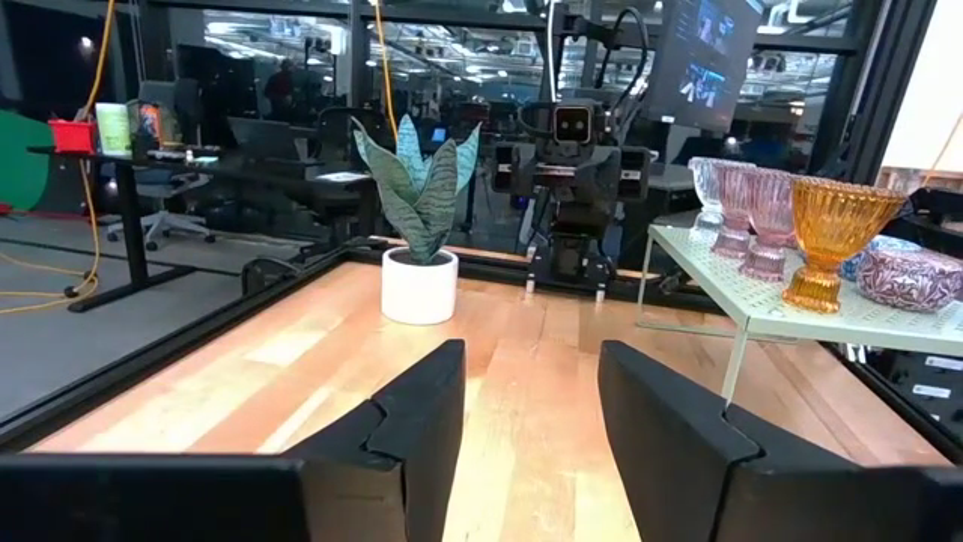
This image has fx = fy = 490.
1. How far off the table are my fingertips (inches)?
about 7.9in
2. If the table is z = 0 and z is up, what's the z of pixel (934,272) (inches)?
about 6.8in
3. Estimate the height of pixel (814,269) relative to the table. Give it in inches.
about 6.5in
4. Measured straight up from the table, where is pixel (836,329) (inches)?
about 5.3in
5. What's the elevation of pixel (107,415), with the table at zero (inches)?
about 0.0in
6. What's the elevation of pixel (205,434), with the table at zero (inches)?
about 0.0in
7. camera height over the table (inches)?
about 9.9in
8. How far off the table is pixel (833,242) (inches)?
about 7.4in
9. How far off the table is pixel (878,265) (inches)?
about 6.6in
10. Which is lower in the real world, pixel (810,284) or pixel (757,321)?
pixel (757,321)
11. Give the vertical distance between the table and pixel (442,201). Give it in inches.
about 5.9in
